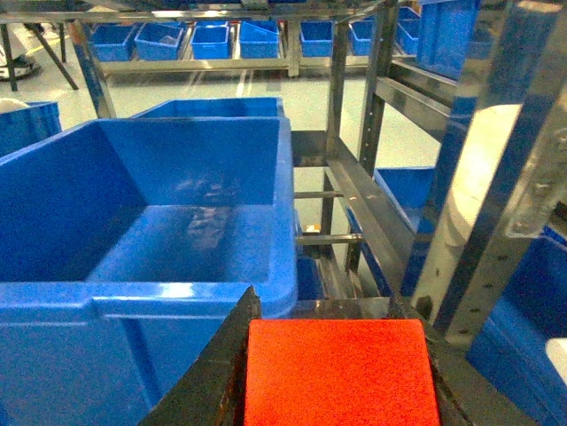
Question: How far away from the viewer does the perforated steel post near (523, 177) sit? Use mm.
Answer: 362

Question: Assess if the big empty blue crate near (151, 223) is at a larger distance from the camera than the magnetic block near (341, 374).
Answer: Yes

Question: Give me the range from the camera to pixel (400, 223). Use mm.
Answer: 557

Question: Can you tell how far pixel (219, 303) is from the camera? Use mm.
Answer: 203

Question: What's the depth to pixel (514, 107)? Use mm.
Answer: 284

